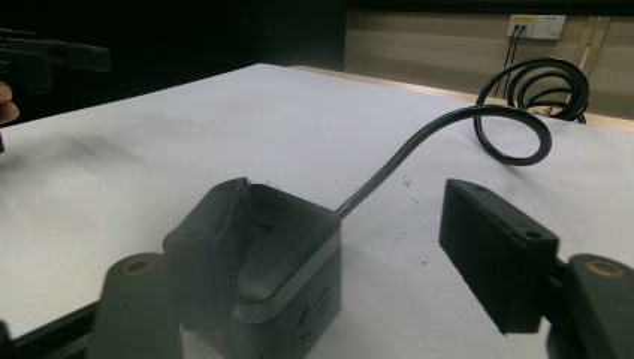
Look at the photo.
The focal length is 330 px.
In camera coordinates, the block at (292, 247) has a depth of 13 cm.
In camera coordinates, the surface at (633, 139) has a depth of 31 cm.
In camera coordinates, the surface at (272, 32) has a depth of 102 cm.
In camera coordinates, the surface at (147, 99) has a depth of 52 cm.
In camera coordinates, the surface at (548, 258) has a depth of 6 cm.
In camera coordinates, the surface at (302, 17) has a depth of 112 cm.
